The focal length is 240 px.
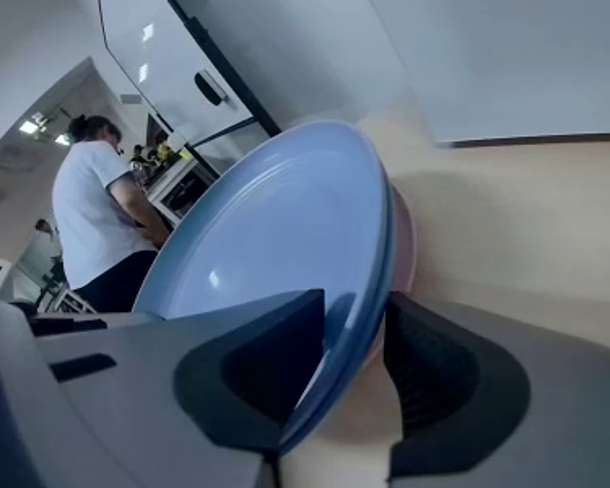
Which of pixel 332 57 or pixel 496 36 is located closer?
pixel 496 36

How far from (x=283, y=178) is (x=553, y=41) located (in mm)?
229

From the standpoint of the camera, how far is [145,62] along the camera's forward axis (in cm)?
83.9

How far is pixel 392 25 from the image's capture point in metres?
0.14

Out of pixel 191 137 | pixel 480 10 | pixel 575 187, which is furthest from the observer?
pixel 191 137

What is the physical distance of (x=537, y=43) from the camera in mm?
83

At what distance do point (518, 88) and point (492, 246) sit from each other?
0.13 metres

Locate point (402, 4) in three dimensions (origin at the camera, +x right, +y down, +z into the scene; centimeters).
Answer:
(6.9, -18.4, 12.1)

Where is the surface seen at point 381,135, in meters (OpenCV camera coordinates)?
(0.116, -0.165, 0.340)

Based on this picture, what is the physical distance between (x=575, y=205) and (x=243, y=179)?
275 millimetres

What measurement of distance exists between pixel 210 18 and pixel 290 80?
48.6 cm

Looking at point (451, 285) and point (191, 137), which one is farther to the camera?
point (191, 137)

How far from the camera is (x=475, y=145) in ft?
0.68

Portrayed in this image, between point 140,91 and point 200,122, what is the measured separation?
791 mm

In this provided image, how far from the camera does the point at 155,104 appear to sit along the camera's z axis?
1.27 meters

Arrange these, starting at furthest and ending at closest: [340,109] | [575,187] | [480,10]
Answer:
1. [340,109]
2. [575,187]
3. [480,10]

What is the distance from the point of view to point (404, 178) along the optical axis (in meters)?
0.26

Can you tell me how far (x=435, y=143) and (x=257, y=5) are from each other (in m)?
0.84

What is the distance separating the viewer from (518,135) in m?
0.15

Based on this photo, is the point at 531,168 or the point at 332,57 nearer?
the point at 531,168

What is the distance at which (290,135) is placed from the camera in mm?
181

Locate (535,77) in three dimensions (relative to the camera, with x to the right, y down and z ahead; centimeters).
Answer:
(17.1, -11.7, 10.3)

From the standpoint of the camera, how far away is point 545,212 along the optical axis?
5.15 inches
